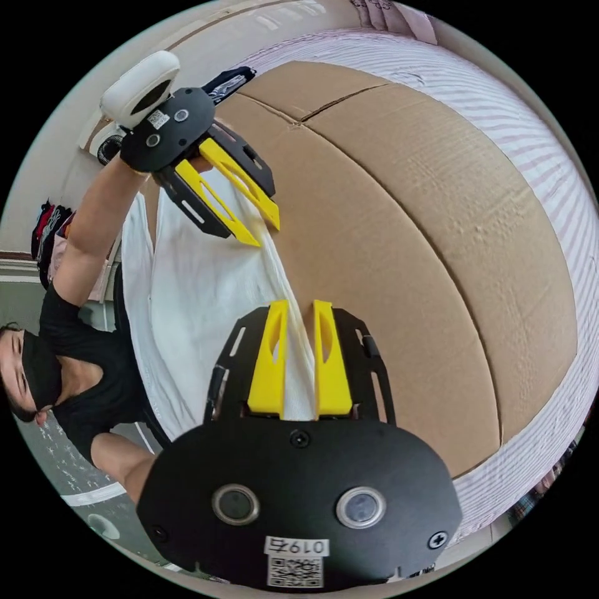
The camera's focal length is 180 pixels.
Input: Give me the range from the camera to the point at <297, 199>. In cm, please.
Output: 38.1cm
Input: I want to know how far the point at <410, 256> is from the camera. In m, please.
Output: 0.312m
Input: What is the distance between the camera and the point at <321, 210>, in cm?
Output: 36.5cm
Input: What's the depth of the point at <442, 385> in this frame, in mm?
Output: 286mm
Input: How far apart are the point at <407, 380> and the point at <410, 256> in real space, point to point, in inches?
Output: 10.0in
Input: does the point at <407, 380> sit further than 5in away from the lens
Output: yes
